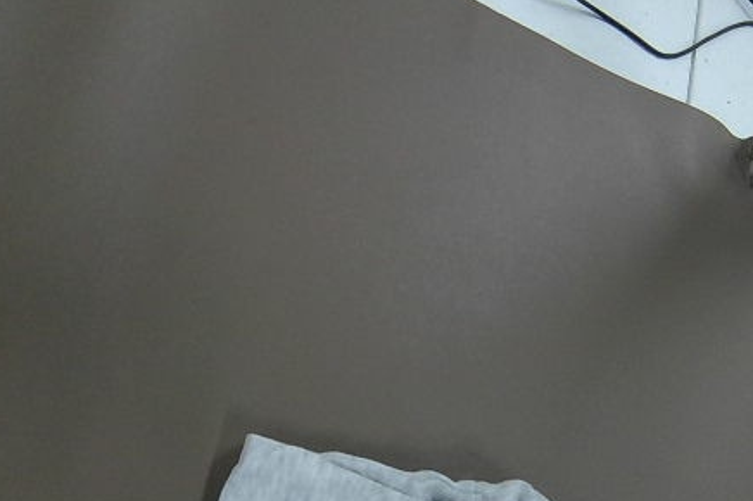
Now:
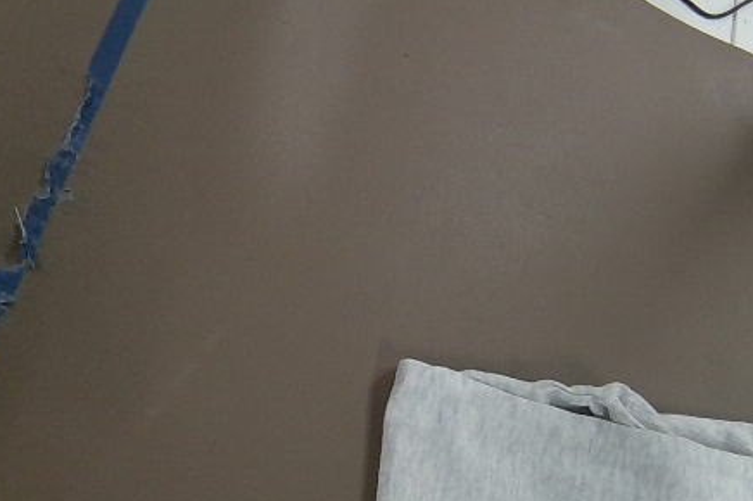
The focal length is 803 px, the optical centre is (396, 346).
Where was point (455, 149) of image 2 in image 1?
[313, 232]
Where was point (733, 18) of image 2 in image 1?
[691, 57]
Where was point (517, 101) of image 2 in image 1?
[397, 170]
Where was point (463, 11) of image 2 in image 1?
[334, 64]
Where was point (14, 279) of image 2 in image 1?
out of view
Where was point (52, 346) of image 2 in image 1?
out of view
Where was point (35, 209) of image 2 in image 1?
out of view
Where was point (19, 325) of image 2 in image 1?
out of view
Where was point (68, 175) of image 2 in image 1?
out of view
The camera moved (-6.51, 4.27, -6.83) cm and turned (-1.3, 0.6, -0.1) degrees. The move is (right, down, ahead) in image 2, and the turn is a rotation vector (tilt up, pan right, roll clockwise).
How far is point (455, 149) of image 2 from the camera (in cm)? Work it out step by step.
Match in image 1: (313, 232)
Lens distortion: small
With the camera's turn undone = (313, 232) rotated by (1.3, -0.6, 0.1) degrees = (304, 213)
Disparity in x = 304 − 455 = -151 px
Pixels from centre = 304 − 396 = -92 px
Depth = (focal length × move right − pixels from centre × move ahead) / disparity = (803 × (-6.51) − (-92) × (-6.83)) / (-151) = (-5227.53 − 628.36) / (-151) = -5855.89 / (-151) = 38.8 cm
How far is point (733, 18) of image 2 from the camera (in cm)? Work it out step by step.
Match in image 1: (691, 57)
Lens distortion: small
With the camera's turn undone = (691, 57) rotated by (1.3, -0.6, 0.1) degrees = (684, 38)
Disparity in x = 684 − 733 = -49 px
Pixels from centre = 684 − 396 = 288 px
Depth = (focal length × move right − pixels from centre × move ahead) / disparity = (803 × (-6.51) − 288 × (-6.83)) / (-49) = (-5227.53 − (-1967.04)) / (-49) = -3260.49 / (-49) = 66.5 cm
